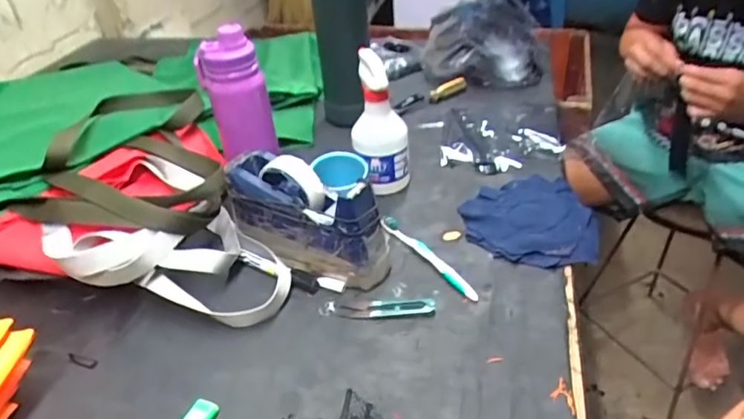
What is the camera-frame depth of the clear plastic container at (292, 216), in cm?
63.9
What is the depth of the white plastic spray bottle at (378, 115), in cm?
74.4
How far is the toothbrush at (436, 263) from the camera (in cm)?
64.2
